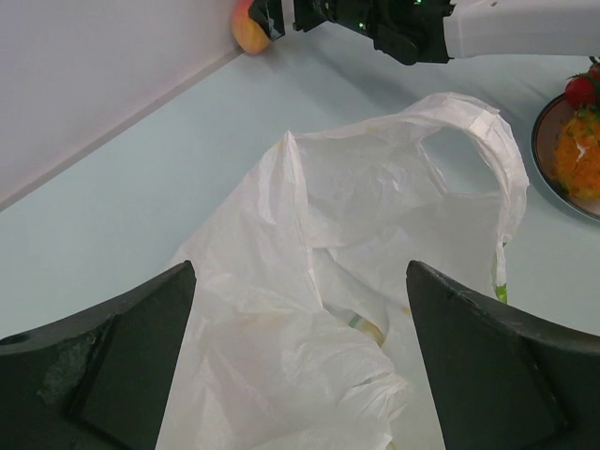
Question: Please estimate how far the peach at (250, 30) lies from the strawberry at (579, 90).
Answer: approx 44.0 centimetres

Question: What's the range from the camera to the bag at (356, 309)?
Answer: The bag at (356, 309) sits about 40.7 centimetres away.

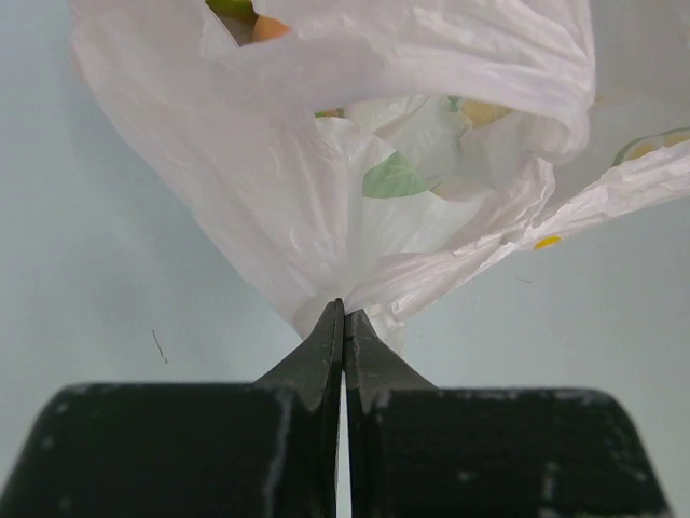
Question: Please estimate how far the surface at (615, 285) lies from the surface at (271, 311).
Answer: approx 25.6 centimetres

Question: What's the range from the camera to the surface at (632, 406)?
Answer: The surface at (632, 406) sits about 30.1 centimetres away.

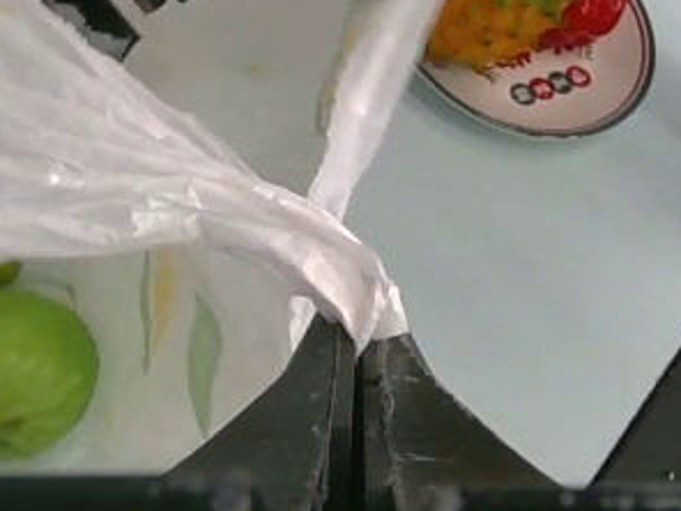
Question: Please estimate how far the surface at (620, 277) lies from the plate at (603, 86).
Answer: approx 13.8 centimetres

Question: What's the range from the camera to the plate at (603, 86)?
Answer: The plate at (603, 86) sits about 60.6 centimetres away.

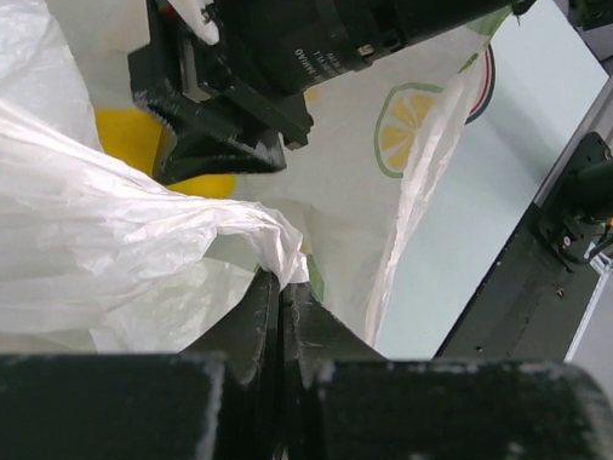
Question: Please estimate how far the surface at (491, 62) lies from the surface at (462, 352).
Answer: approx 31.1 centimetres

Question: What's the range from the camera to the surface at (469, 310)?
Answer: The surface at (469, 310) sits about 45.0 centimetres away.

